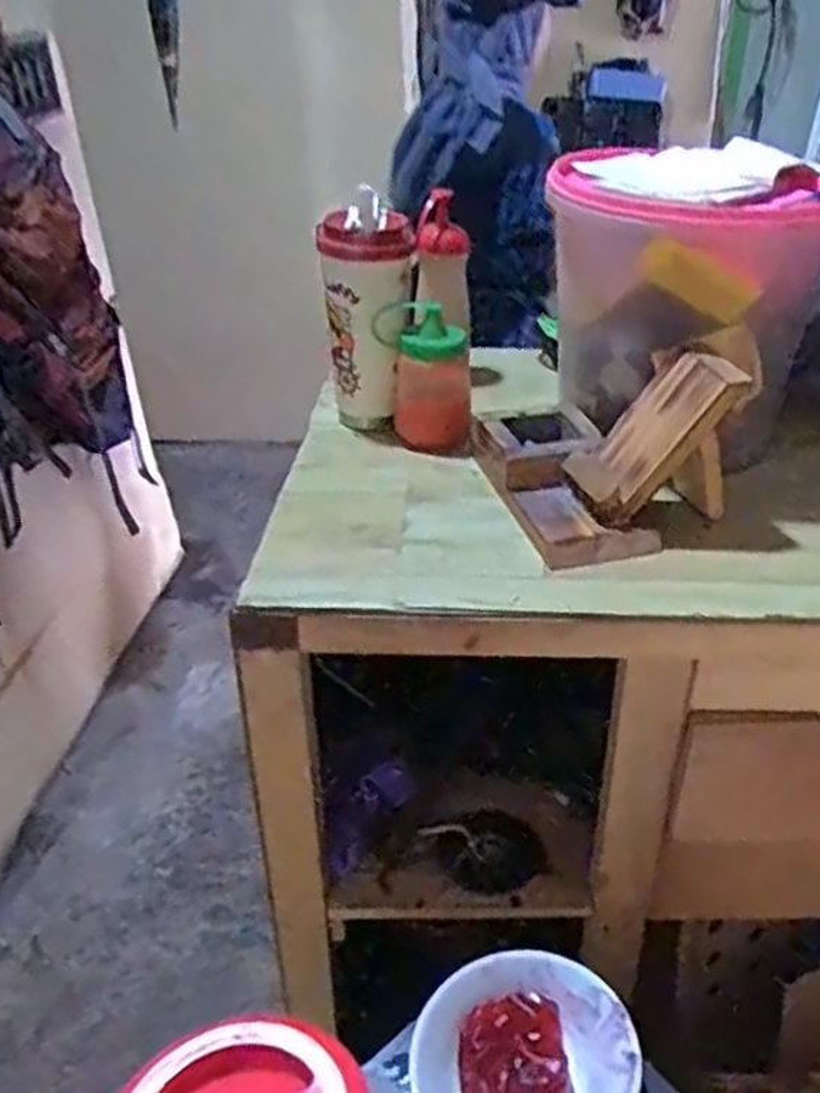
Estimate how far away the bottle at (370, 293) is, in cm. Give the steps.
Opposite edges: (359, 187), (388, 421)
Real size ≈ 22.3 cm
Apparent size = √((388 − 359)² + (421 − 187)²) = 236 px
Focal length ≈ 920 px
Depth = focal length × real size / apparent size = 920 × 22.3 / 236 = 86.9 cm
